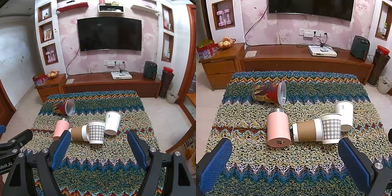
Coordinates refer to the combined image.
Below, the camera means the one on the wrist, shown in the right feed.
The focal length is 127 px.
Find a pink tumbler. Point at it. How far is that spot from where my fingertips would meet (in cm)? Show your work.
Where the fingertips would meet: pixel (283, 135), depth ≈ 13.1 cm
Pink tumbler: pixel (278, 130), depth ≈ 33.0 cm
Ahead = object depth - fingertip depth = 33.0 - 13.1 = 19.9 cm
Right of the fingertips ≈ -1.3 cm
Down from the fingertips ≈ 3.9 cm
Straight-line distance = √(ahead² + right² + down²) = √(19.9² + (-1.3)² + 3.9²) = 20.3 cm
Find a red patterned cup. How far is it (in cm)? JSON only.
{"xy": [270, 94], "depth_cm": 43.2}
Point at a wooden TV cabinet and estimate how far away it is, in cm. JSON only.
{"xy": [304, 61], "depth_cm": 137.0}
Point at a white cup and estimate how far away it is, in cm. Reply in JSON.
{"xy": [344, 114], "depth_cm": 37.1}
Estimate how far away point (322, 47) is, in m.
1.50
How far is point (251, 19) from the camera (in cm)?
133.0
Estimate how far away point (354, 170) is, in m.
0.07
